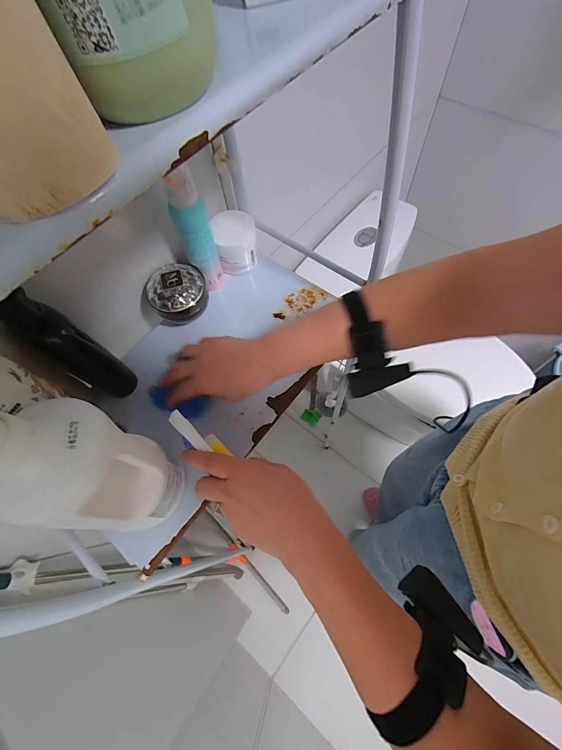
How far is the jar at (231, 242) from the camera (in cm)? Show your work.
Edge pixels: (234, 210), (234, 275)
Physical size ≈ 10.0 cm
Size in the image = 275 - 210 = 65 px
Focal length ≈ 320 px
Depth = focal length × physical size / size in the image = 320 × 10.0 / 65 = 49.2 cm
